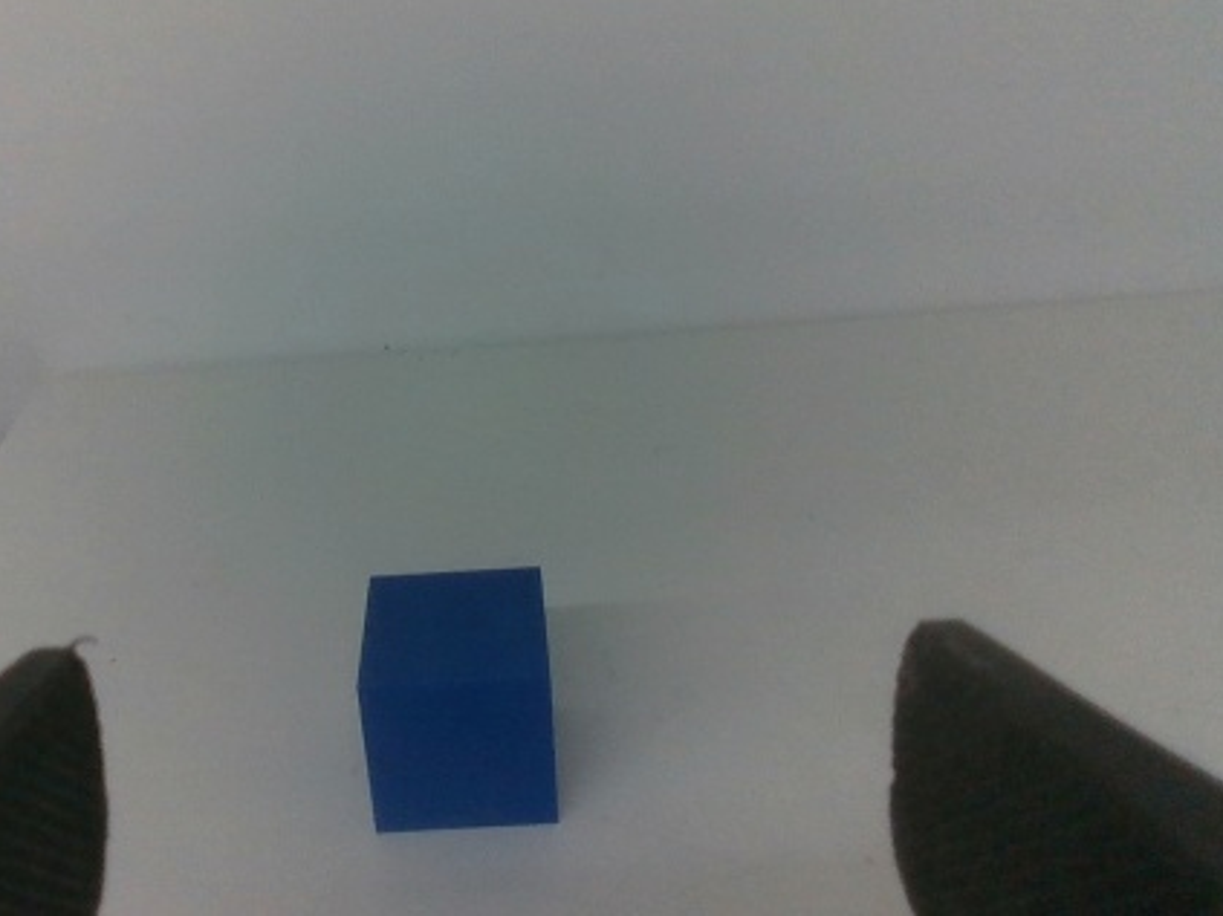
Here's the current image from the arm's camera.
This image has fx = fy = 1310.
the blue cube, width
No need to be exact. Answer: approx. 0.05 meters
